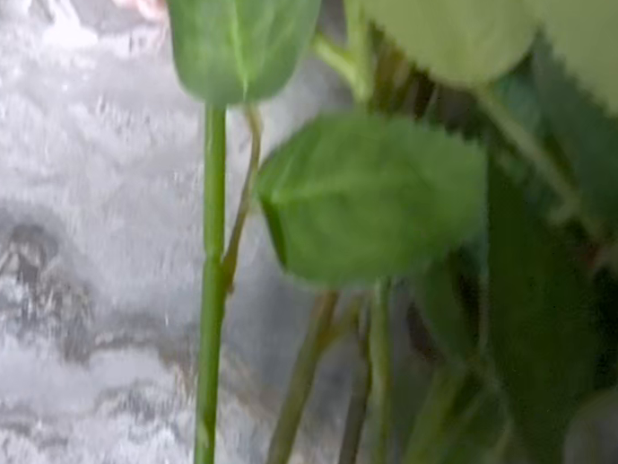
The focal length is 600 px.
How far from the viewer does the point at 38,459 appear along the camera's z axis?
17.3 centimetres

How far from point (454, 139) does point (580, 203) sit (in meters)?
0.022

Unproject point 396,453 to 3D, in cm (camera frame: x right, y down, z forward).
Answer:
(1.8, 4.6, 13.9)

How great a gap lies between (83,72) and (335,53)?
103 millimetres

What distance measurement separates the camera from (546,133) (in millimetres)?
110

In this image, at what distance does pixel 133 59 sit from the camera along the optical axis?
0.188 m

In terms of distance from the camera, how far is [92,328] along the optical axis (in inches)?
6.93

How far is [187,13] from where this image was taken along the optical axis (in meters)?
0.131

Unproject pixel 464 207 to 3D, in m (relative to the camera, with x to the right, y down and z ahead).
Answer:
(0.025, -0.004, 0.113)

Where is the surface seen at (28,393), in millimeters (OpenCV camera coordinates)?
(-90, 48, 176)

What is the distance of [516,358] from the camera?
0.091 meters

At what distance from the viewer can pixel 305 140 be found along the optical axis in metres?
0.128

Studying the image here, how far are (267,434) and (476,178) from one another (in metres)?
0.087

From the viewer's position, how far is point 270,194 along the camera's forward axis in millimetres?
130

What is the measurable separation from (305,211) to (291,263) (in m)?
0.010

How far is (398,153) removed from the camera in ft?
0.389

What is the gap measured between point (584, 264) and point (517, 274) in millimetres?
24

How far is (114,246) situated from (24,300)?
0.119 ft
